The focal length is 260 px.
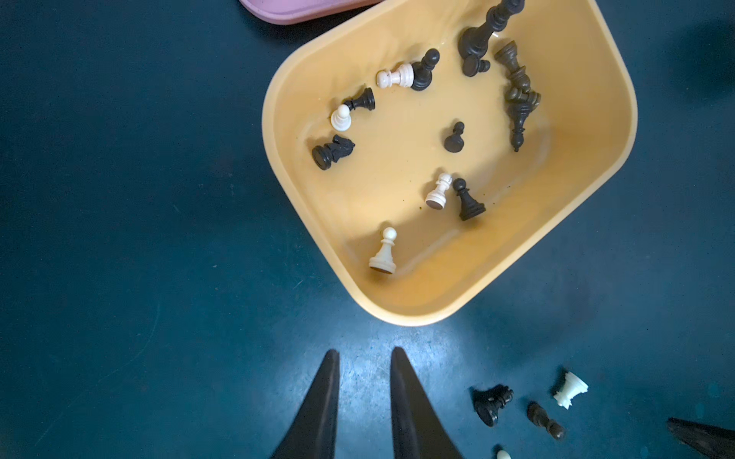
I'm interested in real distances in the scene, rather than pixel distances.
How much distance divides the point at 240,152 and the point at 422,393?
0.184 meters

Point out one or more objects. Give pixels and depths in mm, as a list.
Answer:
- yellow storage box (418,314): 146 mm

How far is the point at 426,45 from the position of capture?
0.211 metres

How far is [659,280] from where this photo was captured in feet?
0.866

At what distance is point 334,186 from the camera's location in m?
0.198

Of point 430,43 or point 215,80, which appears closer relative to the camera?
point 215,80

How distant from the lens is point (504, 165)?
0.228 m

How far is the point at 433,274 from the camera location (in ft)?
0.611

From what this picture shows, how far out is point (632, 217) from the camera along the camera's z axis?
0.259 meters

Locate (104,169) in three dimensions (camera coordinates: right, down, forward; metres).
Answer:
(-0.174, -0.034, 0.172)

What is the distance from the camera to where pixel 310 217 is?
0.134 m

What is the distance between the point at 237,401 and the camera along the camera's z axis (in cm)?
18.5

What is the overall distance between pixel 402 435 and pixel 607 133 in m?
0.240

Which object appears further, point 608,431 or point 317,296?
point 608,431

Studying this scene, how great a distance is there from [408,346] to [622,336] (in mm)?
224

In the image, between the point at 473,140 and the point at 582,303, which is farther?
the point at 582,303

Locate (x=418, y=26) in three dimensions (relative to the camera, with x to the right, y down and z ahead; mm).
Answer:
(38, -130, 181)

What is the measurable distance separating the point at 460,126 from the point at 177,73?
0.216m
